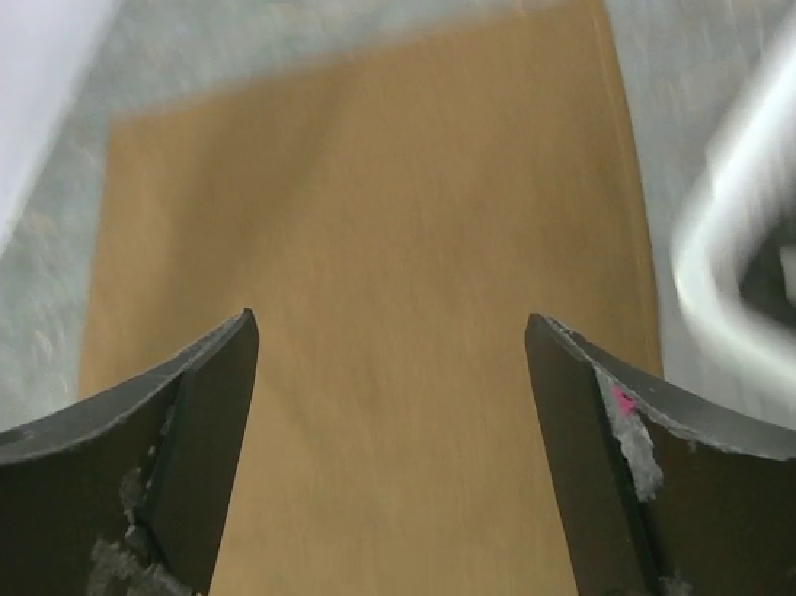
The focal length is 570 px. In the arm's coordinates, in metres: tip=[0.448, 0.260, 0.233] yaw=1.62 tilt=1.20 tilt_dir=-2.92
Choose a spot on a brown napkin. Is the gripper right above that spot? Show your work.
Brown napkin: at (396, 199)
Where the gripper would land: (538, 380)
Offset right in the picture ~ -0.090 m
Offset up in the picture ~ 0.130 m
Picture right, in the arm's axes = (cos(yaw), sin(yaw)) = (cos(1.62), sin(1.62)) = (-0.049, 0.999)
Picture up, in the arm's axes = (-sin(yaw), cos(yaw)) = (-0.999, -0.049)
Move = offset right * picture right + offset up * picture up = -0.090 * (-0.049, 0.999) + 0.130 * (-0.999, -0.049) = (-0.125, -0.096) m
Target = tip + move = (0.448, 0.260) + (-0.125, -0.096) = (0.323, 0.164) m
Length of the move = sqrt((-0.125)**2 + (-0.096)**2) = 0.158 m
Lined up (within 0.02 m)? 0.158 >= 0.02, so no
